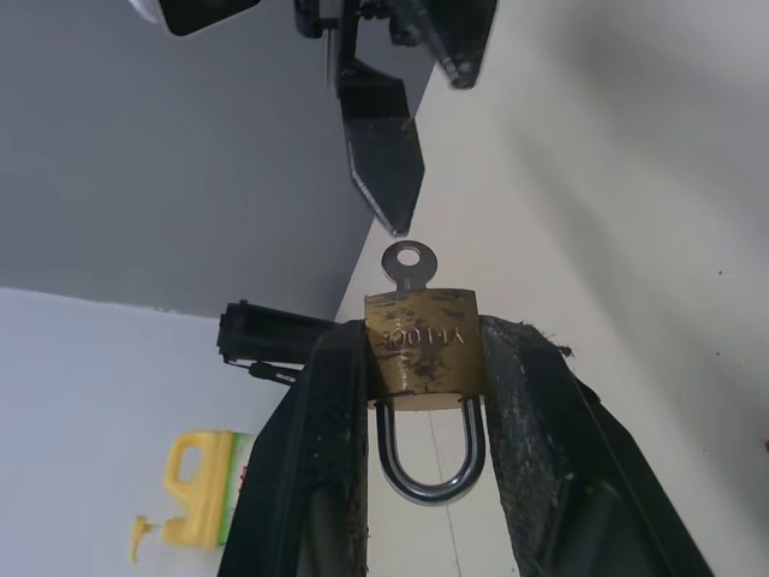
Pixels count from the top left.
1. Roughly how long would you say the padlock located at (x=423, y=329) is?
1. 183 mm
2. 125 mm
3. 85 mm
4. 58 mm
4
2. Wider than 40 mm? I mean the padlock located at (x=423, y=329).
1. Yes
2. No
2
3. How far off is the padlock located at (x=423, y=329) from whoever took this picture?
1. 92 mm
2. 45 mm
1
